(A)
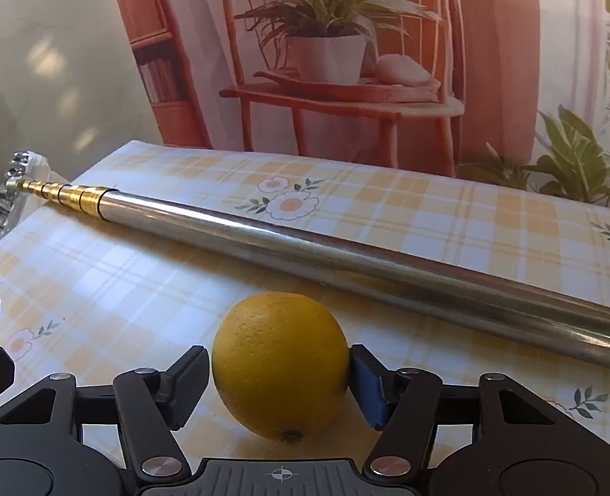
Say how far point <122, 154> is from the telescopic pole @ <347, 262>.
405mm
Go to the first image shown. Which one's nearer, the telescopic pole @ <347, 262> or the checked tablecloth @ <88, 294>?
The telescopic pole
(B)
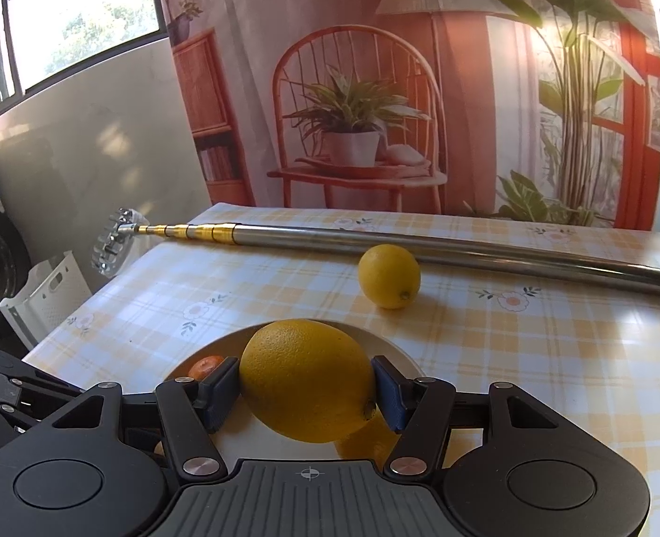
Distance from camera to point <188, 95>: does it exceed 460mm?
Yes
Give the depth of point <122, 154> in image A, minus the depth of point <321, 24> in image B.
-175mm
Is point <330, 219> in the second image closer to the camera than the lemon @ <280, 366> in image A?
No
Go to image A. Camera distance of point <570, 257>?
211mm
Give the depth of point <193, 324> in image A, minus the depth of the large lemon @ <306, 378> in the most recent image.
101mm
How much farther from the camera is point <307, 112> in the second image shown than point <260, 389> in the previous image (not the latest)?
683mm
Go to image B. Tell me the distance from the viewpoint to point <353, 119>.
756mm
